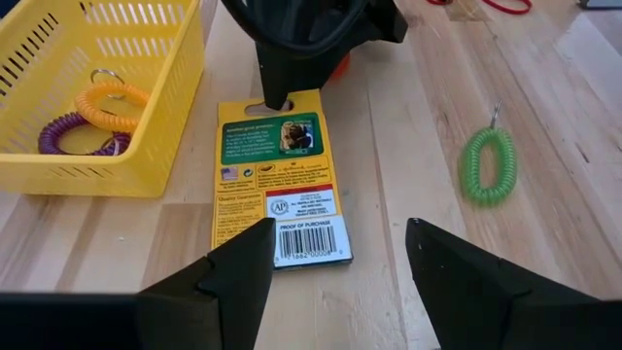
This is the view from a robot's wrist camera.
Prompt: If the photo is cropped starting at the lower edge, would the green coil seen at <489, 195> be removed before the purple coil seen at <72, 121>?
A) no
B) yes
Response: B)

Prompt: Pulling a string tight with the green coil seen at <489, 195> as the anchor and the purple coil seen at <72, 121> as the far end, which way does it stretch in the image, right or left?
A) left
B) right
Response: A)

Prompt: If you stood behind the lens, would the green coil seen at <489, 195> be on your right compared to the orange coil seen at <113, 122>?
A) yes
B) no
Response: A)

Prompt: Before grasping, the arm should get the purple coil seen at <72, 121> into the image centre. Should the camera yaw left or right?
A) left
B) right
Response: A)

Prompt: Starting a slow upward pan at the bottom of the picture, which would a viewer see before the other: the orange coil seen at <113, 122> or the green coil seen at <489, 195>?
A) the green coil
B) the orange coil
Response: A)

